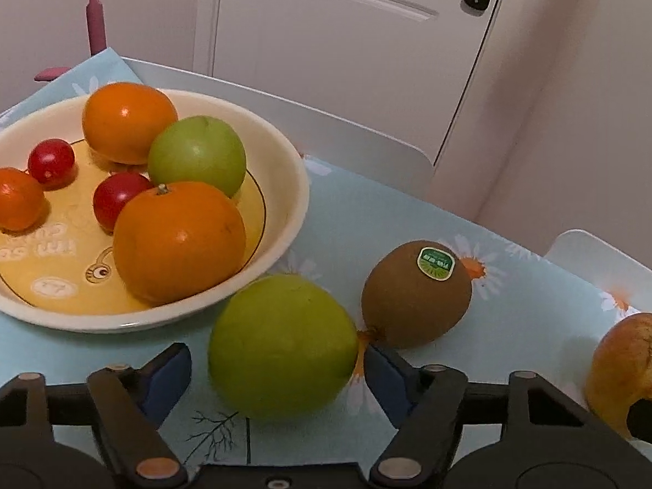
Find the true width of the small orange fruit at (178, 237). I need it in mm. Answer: 55 mm.
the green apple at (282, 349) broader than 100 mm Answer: No.
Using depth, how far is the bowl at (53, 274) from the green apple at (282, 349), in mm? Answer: 125 mm.
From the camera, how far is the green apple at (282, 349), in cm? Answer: 13.0 cm.
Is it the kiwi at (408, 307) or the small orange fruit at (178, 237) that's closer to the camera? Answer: The small orange fruit.
